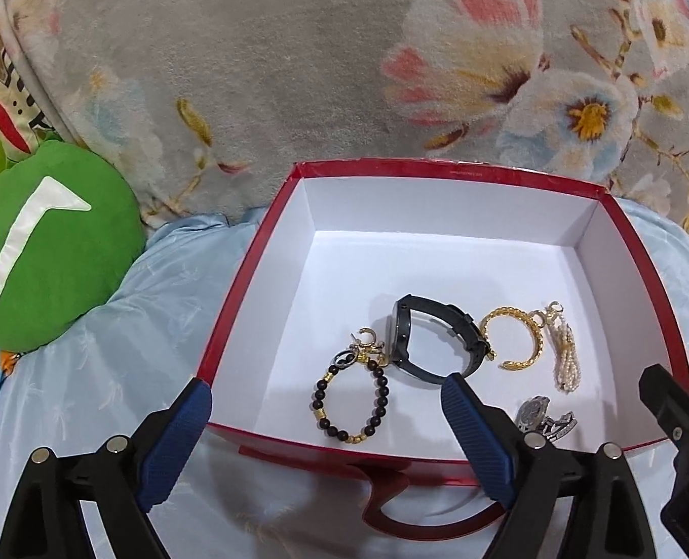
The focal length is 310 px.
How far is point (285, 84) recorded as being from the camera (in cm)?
27.4

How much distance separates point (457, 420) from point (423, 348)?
15.0 centimetres

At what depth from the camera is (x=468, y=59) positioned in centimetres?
23.5

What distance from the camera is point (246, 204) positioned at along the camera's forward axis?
40.7cm

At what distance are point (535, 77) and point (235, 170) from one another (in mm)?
377

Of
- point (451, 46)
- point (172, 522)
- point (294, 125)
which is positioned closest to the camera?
point (172, 522)

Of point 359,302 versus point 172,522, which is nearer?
point 172,522

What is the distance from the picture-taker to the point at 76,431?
0.198 m

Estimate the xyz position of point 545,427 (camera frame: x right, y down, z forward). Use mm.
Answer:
(151, 106, 177)

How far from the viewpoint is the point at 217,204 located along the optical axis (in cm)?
40.7

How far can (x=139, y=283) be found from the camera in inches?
13.55

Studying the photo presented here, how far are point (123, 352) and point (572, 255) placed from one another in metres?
0.510

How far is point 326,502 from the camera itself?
17.2 centimetres

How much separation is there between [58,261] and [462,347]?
0.490m

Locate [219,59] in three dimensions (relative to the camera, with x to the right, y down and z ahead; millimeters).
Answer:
(-123, -228, 243)

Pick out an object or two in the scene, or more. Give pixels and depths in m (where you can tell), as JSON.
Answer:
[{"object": "green round cushion", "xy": [39, 246]}, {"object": "grey floral blanket", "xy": [324, 62], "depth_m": 0.255}, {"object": "red box", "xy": [242, 286], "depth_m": 0.203}, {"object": "black watch", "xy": [430, 338], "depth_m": 0.249}, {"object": "pearl strand", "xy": [563, 352]}, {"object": "black bead bracelet", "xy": [353, 396]}]

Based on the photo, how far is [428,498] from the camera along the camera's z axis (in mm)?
168
